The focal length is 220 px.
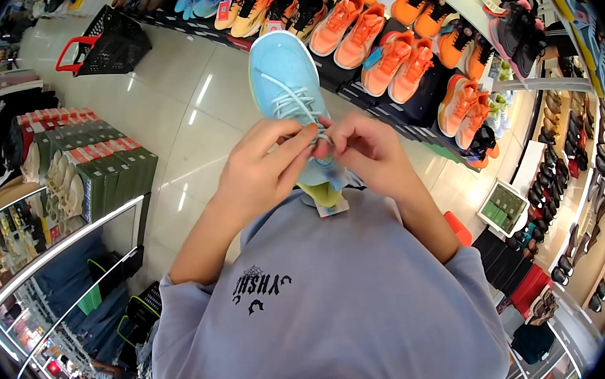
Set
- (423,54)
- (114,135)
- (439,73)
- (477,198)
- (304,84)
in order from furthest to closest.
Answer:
(477,198) > (114,135) > (439,73) > (423,54) > (304,84)

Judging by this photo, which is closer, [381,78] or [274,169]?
[274,169]

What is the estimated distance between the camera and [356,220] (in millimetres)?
316

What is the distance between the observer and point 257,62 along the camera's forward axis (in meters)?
0.247

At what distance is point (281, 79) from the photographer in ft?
0.824

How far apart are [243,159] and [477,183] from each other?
2.145 m

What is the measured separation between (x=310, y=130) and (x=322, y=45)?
1.951ft

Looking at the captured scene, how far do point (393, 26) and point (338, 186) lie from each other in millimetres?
831

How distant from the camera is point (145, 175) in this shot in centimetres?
136.6

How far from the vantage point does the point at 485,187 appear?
1.514 m

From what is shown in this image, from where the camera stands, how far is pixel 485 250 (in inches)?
59.54

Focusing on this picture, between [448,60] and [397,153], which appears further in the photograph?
[448,60]

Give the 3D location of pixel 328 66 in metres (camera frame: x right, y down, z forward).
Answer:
(0.102, -0.478, 0.768)

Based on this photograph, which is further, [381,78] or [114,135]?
[114,135]

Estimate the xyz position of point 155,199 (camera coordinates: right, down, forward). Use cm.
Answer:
(-120.1, 8.8, 152.4)

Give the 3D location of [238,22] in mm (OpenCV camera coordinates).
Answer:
(-263, -690, 699)

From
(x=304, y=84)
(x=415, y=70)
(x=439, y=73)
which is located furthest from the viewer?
(x=439, y=73)

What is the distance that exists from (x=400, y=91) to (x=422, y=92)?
27.9 centimetres

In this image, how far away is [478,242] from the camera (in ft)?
5.041

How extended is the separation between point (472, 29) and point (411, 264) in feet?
3.190

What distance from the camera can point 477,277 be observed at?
0.213 m

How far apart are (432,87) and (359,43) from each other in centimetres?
46.0

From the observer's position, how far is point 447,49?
0.632 metres
